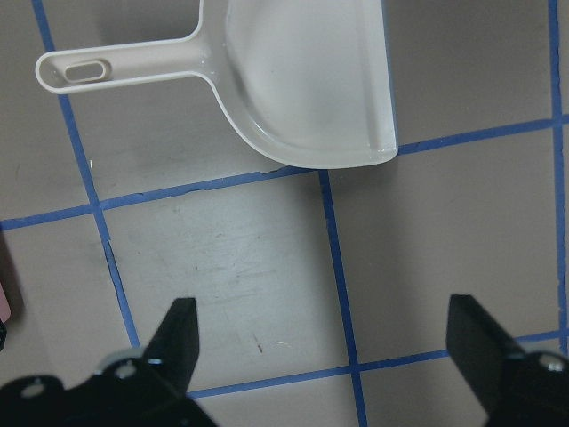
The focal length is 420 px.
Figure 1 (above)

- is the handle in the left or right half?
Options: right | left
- left
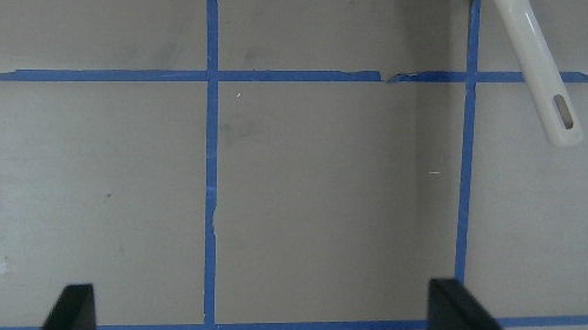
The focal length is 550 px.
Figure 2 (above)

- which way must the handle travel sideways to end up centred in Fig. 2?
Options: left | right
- left
